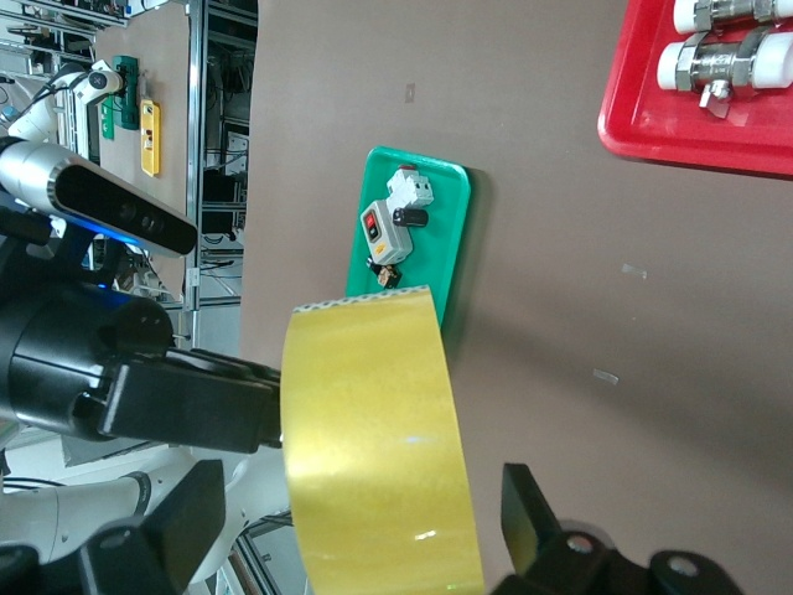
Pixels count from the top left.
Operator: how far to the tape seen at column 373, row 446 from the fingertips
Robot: approximately 3.3 centimeters
